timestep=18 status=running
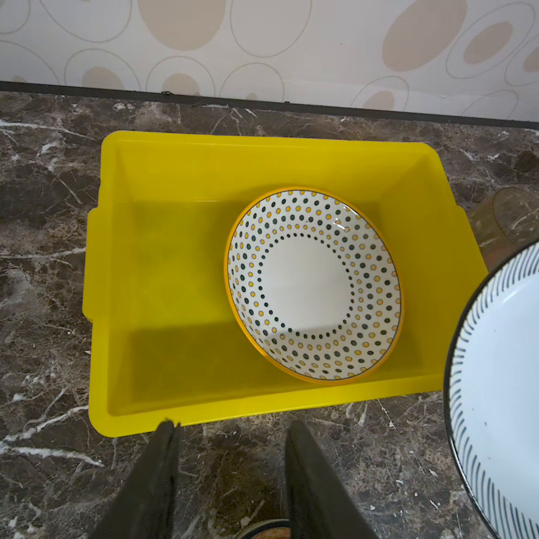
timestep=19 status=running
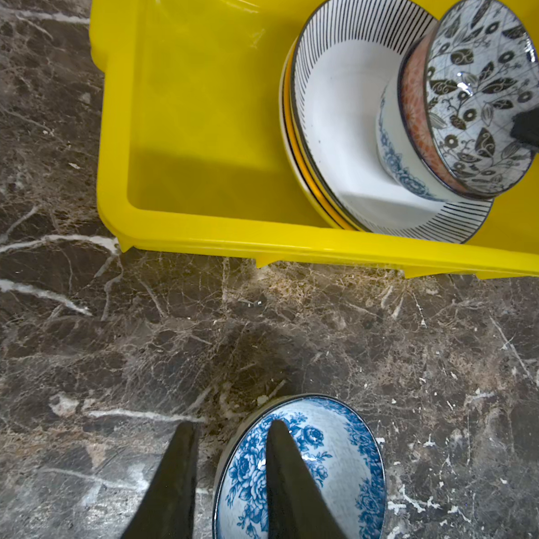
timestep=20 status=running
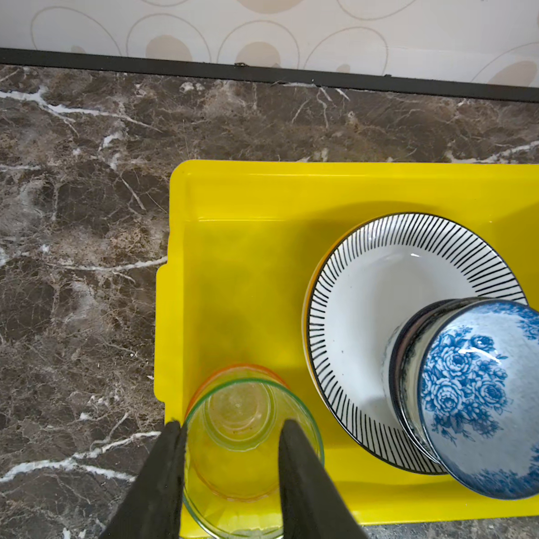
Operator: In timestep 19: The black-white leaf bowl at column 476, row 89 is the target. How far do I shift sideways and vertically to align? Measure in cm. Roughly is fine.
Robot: 19 centimetres right, 10 centimetres up.
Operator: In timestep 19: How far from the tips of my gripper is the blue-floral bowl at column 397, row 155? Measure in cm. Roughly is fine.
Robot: 21 centimetres.
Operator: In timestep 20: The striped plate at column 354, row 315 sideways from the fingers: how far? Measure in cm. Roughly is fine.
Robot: 12 centimetres right.
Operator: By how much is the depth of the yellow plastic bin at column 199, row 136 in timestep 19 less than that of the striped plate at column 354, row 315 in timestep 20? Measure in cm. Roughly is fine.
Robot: 4 centimetres.
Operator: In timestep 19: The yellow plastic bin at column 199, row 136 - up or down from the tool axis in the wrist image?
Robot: Up.
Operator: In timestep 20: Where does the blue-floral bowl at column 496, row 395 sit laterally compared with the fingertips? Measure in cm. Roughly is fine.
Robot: 21 centimetres right.
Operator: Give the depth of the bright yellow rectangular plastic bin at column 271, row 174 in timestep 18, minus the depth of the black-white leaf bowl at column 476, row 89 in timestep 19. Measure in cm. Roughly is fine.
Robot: 11 centimetres.
